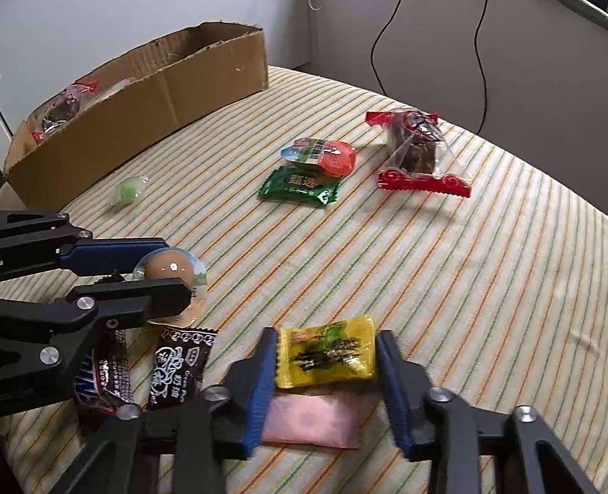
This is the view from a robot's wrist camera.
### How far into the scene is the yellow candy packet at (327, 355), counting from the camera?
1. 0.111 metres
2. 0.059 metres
1.

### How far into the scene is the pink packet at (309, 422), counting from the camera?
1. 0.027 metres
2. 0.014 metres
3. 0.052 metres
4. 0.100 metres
4.

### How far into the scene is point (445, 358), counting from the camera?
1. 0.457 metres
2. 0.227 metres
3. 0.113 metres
3.

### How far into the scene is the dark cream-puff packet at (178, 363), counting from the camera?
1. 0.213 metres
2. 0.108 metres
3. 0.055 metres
2.

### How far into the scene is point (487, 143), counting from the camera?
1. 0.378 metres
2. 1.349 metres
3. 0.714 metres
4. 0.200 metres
4.

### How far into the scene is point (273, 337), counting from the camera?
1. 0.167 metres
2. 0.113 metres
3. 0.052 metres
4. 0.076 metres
2.

